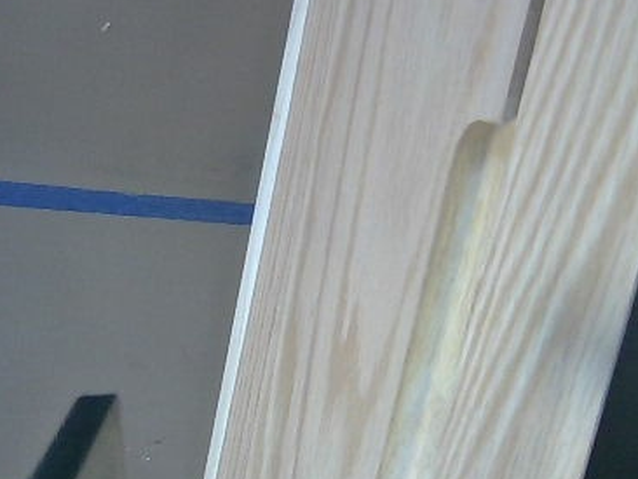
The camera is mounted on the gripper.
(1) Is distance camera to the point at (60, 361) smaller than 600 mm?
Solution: Yes.
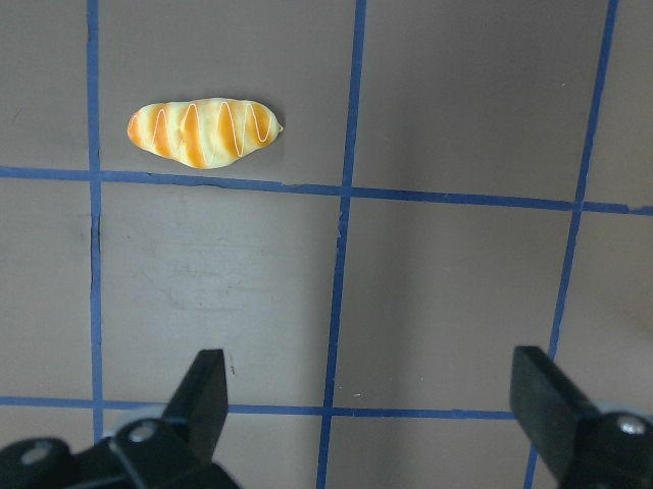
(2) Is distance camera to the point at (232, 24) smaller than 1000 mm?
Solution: Yes.
